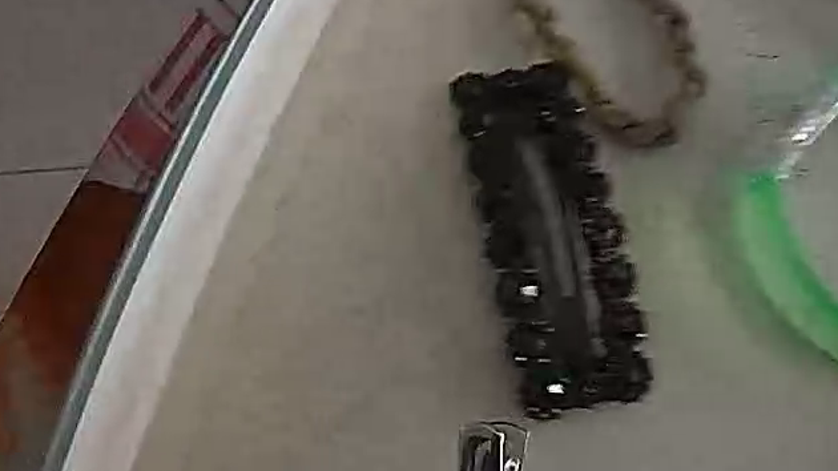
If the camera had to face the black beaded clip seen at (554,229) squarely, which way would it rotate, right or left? right
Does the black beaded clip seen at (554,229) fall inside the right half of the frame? yes
